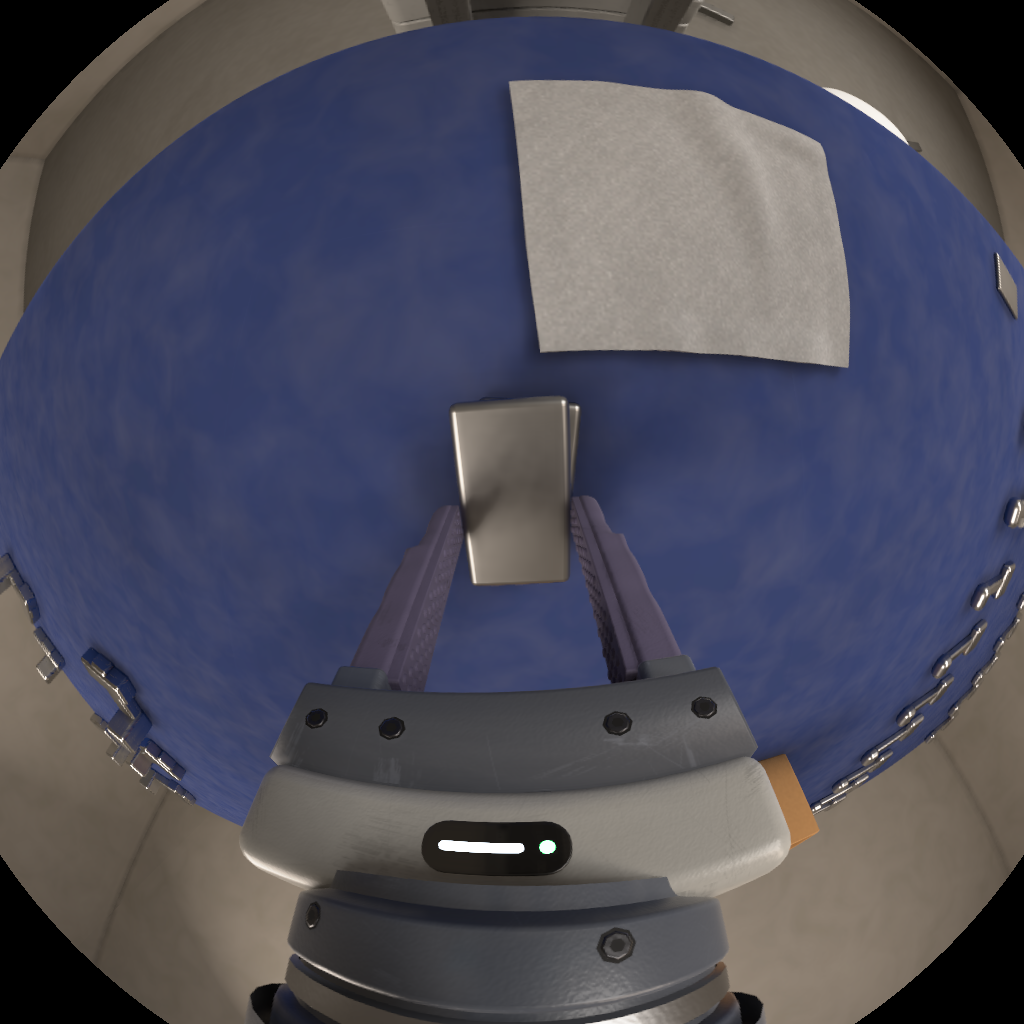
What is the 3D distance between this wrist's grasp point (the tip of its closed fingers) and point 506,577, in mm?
31

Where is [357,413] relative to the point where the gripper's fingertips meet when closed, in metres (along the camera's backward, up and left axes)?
(-0.009, 0.054, 0.082)

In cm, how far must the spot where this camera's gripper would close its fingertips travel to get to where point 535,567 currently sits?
2.6

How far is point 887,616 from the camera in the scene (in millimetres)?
244

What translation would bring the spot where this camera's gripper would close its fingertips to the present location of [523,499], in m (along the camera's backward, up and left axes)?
(0.008, 0.008, -0.003)

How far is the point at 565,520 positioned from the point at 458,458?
0.054 m

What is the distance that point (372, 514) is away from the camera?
0.660 feet

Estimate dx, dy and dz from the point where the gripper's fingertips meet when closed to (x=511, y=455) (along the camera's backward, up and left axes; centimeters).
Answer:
(1.6, 2.6, 0.2)

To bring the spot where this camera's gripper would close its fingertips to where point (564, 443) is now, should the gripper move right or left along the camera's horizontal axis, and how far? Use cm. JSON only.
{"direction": "right", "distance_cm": 2.0}

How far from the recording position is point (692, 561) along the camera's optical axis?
0.694 feet

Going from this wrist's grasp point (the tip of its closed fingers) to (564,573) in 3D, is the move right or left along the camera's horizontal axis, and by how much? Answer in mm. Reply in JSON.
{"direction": "right", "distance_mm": 23}

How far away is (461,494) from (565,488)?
0.045 meters

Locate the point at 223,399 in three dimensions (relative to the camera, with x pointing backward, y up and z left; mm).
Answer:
(-171, 68, 175)

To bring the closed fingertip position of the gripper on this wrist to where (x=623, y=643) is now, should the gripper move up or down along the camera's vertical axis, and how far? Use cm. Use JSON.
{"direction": "down", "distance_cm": 2.8}

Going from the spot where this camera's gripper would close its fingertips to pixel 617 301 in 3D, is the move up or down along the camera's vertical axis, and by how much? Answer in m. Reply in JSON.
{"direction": "up", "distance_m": 0.101}

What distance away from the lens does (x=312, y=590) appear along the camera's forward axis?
0.741 ft

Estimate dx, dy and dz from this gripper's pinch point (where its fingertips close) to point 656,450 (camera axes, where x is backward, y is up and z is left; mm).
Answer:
(-15, 35, -74)

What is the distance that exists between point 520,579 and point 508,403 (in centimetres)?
8.3

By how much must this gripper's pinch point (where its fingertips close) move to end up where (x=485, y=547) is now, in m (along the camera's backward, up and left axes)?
(-0.003, -0.014, 0.014)

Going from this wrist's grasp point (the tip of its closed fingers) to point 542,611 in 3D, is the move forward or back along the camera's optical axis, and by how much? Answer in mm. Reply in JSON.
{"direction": "forward", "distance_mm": 59}
